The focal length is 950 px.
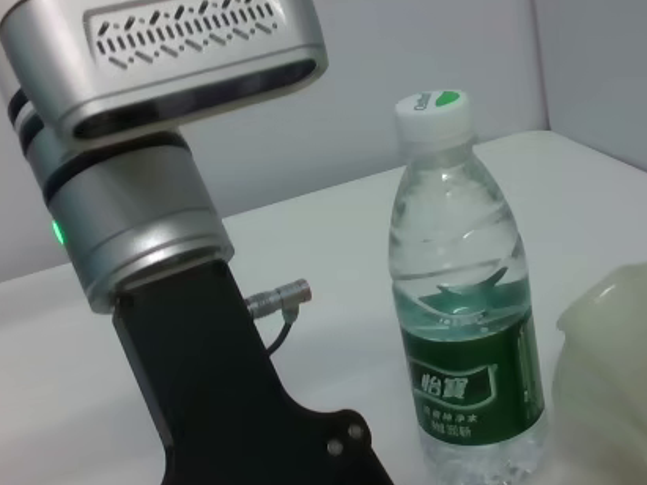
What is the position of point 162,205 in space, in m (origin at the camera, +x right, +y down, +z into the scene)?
(-0.053, -0.012, 0.318)

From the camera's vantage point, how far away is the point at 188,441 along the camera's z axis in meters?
0.31

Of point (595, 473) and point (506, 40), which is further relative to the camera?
point (506, 40)

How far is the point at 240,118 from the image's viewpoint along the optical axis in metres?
0.83

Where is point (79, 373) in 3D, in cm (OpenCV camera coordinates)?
(-15.3, 8.3, 61.3)

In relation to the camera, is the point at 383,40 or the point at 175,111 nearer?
the point at 175,111

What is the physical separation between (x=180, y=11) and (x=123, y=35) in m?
0.02

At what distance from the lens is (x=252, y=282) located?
688 mm

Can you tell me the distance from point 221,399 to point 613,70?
53.3cm

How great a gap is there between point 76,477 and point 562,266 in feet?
1.05

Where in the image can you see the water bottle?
(466, 326)

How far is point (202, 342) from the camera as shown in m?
0.31

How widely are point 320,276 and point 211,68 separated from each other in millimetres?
408

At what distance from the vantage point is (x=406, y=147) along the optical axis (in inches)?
15.11

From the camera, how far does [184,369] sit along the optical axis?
311 millimetres

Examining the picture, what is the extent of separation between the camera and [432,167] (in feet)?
1.26

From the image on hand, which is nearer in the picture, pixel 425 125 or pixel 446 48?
pixel 425 125

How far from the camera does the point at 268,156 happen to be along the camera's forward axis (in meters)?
0.85
